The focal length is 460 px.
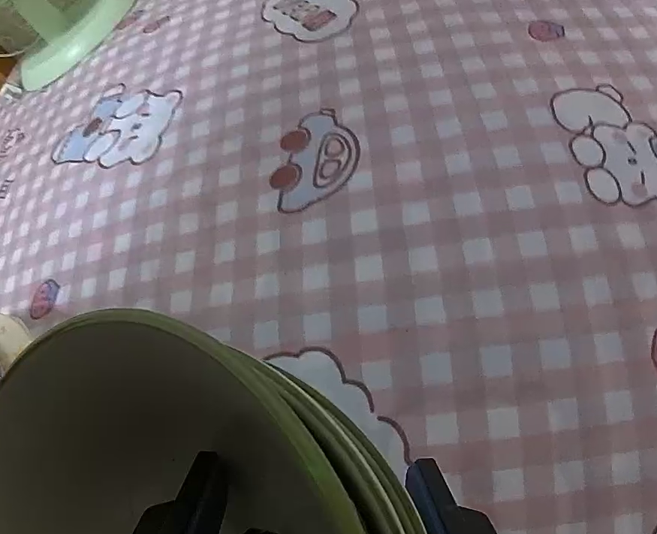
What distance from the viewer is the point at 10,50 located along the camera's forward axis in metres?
0.539

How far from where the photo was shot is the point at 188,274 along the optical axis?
233 mm

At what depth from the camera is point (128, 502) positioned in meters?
0.117

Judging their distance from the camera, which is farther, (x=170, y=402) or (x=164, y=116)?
(x=164, y=116)

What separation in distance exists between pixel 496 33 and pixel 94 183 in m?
0.283

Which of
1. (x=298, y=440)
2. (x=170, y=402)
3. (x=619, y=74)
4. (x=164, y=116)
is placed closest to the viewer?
(x=298, y=440)

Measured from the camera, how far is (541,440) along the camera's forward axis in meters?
0.151

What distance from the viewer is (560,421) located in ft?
0.499

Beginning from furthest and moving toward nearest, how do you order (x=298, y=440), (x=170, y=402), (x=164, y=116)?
(x=164, y=116), (x=170, y=402), (x=298, y=440)

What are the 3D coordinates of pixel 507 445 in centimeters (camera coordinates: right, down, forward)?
(6.8, 6.4, 15.5)

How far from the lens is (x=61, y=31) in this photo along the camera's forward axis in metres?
0.427

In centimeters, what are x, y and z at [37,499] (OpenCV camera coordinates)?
(-8.5, 6.3, 10.2)

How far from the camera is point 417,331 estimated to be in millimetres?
184

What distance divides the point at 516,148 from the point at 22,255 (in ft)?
1.102

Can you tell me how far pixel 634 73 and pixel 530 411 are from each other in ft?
0.673

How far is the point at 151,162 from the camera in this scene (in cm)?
28.3

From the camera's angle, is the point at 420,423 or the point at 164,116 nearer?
the point at 420,423

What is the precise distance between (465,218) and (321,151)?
0.281 ft

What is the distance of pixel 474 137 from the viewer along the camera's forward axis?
21.7 cm

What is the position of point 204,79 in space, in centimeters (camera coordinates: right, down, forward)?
(-8.6, -13.8, 30.6)

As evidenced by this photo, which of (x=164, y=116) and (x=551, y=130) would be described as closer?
(x=551, y=130)

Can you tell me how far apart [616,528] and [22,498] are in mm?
203

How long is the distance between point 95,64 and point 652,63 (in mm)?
457
